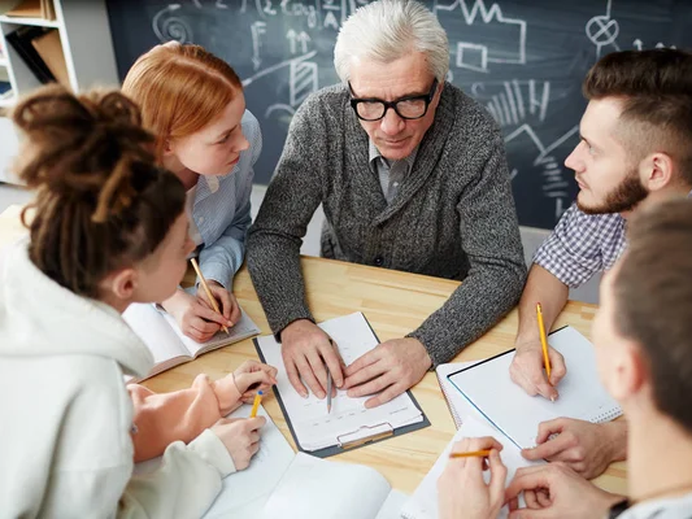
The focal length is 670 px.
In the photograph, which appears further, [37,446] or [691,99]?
[691,99]

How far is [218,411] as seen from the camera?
1151 millimetres

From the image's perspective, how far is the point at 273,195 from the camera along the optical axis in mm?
1575

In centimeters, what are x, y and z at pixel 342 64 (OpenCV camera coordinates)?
(-1, -42, 145)

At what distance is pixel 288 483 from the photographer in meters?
1.05

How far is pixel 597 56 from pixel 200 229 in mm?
1694

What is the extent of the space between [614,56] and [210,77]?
81 cm

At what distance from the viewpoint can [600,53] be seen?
8.05ft

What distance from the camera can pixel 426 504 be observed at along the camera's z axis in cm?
101

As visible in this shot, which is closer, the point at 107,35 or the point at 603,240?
the point at 603,240

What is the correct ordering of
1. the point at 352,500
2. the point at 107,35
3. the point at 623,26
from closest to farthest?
the point at 352,500
the point at 623,26
the point at 107,35

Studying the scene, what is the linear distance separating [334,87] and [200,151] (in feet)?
1.23

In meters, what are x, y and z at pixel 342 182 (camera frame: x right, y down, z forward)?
(-0.01, -0.18, 1.59)

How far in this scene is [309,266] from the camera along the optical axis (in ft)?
5.05

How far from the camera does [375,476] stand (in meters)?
1.06

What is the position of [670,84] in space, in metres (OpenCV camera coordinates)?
(0.61, -0.33, 1.25)

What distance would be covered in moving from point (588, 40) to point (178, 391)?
6.56ft

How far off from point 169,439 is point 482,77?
2001mm

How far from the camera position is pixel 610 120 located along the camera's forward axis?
51.8 inches

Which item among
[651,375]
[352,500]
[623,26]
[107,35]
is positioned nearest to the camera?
[651,375]

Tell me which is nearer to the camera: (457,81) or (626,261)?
(626,261)

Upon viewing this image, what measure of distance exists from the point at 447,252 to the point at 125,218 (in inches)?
41.2

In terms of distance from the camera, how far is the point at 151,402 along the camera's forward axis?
113cm
